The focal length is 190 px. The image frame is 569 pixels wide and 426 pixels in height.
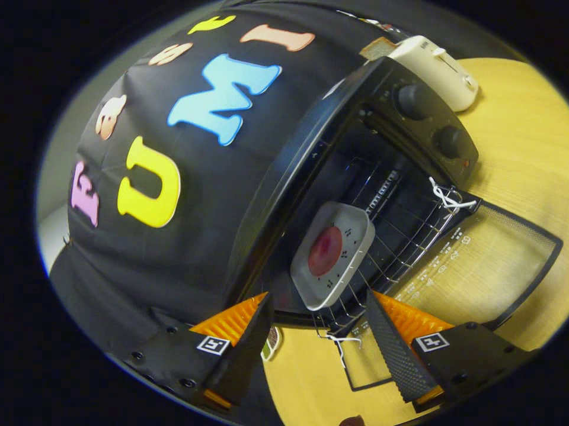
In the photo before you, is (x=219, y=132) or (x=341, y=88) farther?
(x=219, y=132)

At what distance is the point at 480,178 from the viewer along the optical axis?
0.446 ft

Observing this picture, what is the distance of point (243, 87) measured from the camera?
506 mm

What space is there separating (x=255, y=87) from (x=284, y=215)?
61.4cm

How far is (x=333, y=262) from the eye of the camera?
0.697 feet

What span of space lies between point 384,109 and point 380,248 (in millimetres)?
195

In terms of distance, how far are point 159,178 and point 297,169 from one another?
660 mm

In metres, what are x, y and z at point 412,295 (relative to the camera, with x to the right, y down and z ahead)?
(0.145, 0.112, 0.170)

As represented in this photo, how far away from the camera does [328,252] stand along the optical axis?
0.234 metres

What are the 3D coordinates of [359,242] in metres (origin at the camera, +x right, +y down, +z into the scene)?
(0.076, 0.034, 0.186)

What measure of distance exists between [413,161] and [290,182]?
4.53 inches

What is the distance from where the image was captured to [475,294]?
10.0 centimetres

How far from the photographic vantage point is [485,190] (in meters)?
0.128

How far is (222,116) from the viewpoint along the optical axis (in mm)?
538

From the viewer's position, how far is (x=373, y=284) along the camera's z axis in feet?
0.662

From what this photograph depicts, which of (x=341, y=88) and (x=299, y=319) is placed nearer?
(x=341, y=88)

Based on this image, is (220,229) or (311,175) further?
(220,229)

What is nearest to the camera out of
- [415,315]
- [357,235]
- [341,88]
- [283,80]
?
[415,315]

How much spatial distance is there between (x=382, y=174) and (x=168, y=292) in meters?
0.948

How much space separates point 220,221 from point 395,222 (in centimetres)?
55.5

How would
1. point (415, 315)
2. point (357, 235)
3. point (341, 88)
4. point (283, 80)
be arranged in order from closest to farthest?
point (415, 315)
point (341, 88)
point (357, 235)
point (283, 80)

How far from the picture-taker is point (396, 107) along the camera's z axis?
0.360ft

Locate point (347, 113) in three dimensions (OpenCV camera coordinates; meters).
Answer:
(0.040, -0.082, 0.115)
